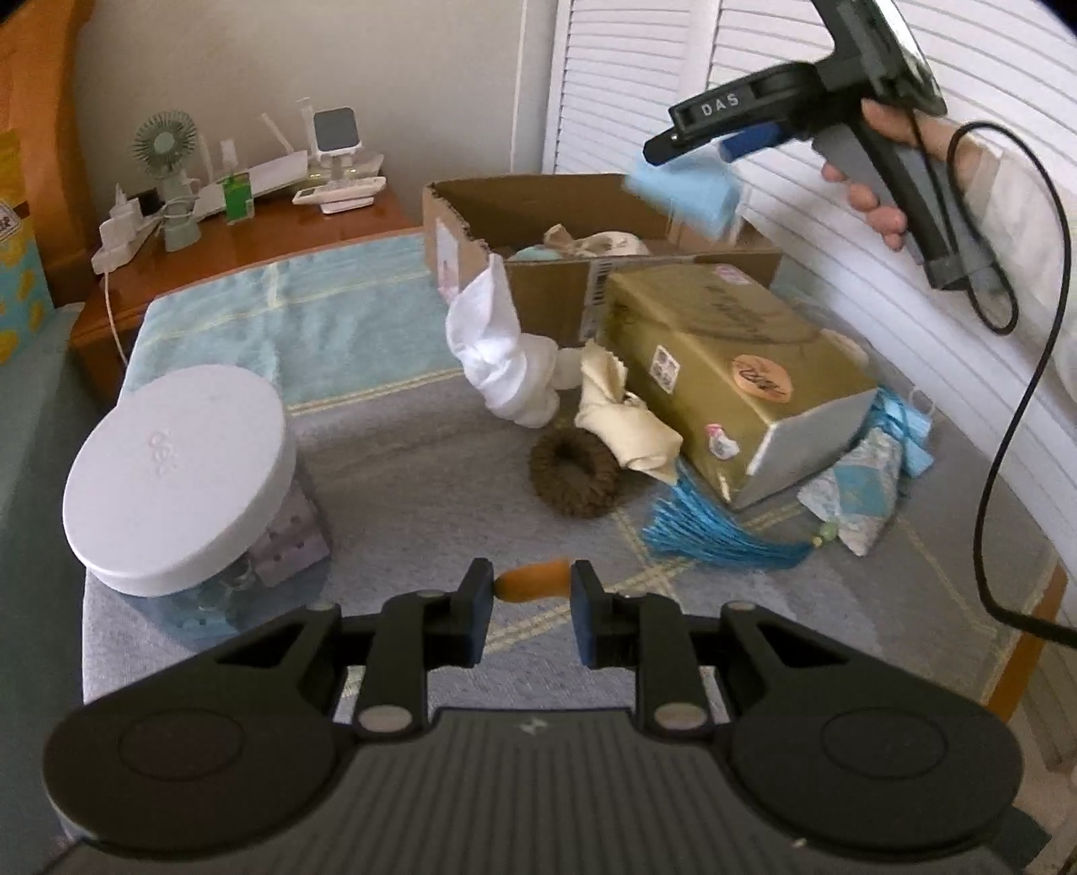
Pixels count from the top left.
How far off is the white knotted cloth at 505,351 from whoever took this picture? 0.213 metres
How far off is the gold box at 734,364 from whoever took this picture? 0.203 metres
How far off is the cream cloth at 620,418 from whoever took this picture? 0.222 metres
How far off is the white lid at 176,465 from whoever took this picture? 0.135 metres
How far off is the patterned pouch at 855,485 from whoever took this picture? 0.216 metres
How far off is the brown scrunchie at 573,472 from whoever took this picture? 0.231 metres
